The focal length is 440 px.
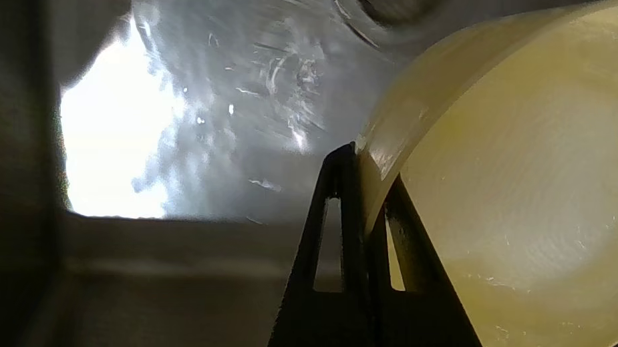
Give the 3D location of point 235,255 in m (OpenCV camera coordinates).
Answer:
(-0.064, 0.071, 0.375)

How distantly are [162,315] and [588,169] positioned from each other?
307mm

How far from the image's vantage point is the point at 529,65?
13.9 centimetres

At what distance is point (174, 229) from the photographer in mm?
354

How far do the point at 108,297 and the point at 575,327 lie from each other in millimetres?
317

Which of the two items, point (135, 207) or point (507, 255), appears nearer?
point (507, 255)

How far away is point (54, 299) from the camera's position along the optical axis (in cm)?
32.1

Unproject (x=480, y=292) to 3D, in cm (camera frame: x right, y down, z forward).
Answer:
(6.5, 4.5, 16.2)

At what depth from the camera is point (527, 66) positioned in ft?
0.457

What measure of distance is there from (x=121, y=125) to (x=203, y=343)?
17.8 centimetres

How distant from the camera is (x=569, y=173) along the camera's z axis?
0.506 ft

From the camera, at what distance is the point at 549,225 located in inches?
6.34

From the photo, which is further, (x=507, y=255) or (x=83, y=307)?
(x=83, y=307)

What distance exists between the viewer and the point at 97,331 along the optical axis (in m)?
0.317

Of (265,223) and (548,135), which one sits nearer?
(548,135)

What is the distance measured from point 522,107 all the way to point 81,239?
0.326m

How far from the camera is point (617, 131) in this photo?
14.2 cm

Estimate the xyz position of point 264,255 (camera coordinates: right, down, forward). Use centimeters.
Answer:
(-3.9, 7.3, 38.3)

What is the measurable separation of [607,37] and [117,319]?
0.344 metres

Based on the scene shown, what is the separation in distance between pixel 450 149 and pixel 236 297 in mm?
265

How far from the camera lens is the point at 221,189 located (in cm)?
35.0
